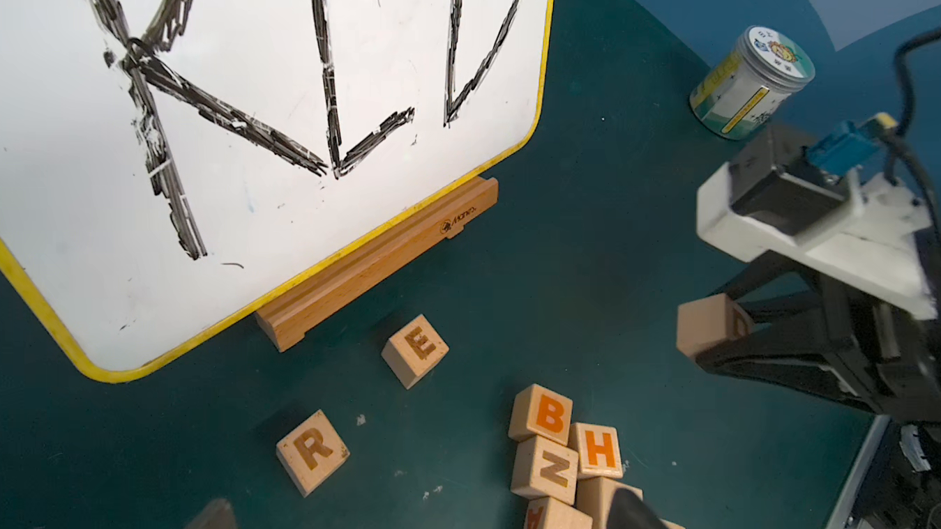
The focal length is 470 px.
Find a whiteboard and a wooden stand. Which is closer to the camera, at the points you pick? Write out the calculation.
Whiteboard: at (182, 12), depth: about 18.0 cm
Wooden stand: at (354, 274), depth: about 27.9 cm
Depths: 18.0 < 27.9
Closer to the camera: whiteboard
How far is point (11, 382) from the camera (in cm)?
25.9
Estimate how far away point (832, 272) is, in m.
0.19
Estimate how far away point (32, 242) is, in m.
0.18
